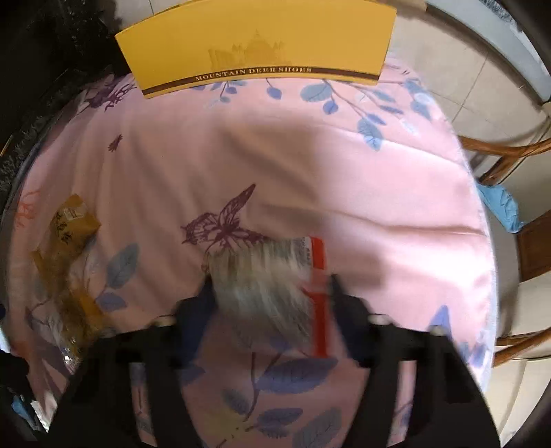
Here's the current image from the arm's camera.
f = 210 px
Identify the one closer to the camera: the spot at (266, 142) or the spot at (389, 92). -> The spot at (266, 142) is nearer the lens.
is the camera less than 5 inches away from the yellow shoebox at (258, 45)
True or false? -> False
For this image, is the spot at (268, 155) less than 9 inches away from the camera? True or false? -> True
Could you figure out which of the spot at (169, 133) and the spot at (319, 313) is farther away? -> That's the spot at (169, 133).
Estimate, in the real 3D scene, the distance from the spot at (266, 142) to the yellow shoebox at (258, 45). Measure in inches. -> My estimate is 5 inches.
Checking: how far is the spot at (294, 254) from my camera right now, in inches? -> Approximately 5 inches.
Give the depth of the spot at (241, 315) relative to the camera. Measure in inches. -> Close to 4 inches.
Now find how far the spot at (389, 92) is from the spot at (169, 133). Measure in inches. -> I'd say 10 inches.
